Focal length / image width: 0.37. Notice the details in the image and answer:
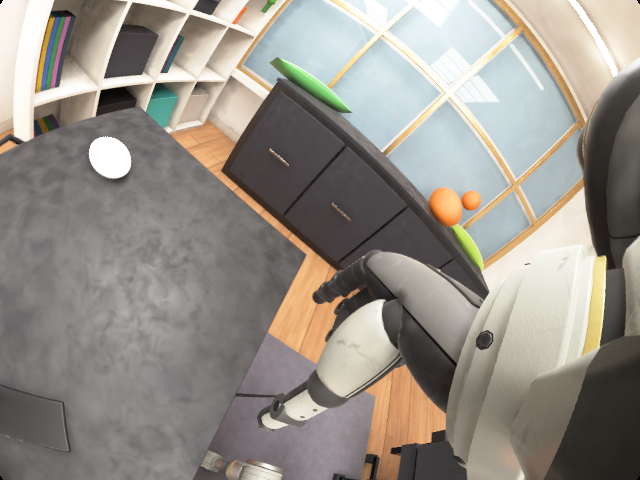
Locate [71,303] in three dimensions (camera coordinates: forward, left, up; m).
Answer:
(0.201, 0.357, -0.091)

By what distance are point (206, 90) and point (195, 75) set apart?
1.526 feet

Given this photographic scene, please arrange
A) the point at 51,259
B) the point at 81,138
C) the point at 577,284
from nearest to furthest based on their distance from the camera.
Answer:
1. the point at 577,284
2. the point at 51,259
3. the point at 81,138

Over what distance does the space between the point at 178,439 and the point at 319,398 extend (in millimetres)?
311

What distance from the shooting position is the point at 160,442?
18.4cm

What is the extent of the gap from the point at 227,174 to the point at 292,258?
1460mm

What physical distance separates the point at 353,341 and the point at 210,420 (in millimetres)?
335

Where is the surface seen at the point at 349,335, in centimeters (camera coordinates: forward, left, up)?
(7.4, -1.0, -3.1)

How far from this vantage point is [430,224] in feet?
5.121

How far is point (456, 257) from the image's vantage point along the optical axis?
1.631 metres

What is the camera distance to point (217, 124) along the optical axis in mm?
2080

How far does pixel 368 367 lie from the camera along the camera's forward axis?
0.069 metres

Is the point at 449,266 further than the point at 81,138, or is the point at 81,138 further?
the point at 449,266

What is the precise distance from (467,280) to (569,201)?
5.209 ft

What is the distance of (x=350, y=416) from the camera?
115.0 centimetres

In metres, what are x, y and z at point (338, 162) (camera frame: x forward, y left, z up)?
(1.487, -0.119, 0.500)

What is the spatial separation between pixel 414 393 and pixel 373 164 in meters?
1.853

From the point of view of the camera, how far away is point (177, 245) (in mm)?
393

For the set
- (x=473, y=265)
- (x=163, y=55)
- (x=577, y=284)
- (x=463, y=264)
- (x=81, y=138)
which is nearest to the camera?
(x=577, y=284)

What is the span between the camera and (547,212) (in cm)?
158.0

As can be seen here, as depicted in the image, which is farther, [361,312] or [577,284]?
[361,312]

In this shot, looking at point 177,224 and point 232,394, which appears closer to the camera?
point 232,394

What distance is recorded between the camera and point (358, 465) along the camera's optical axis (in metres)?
0.933
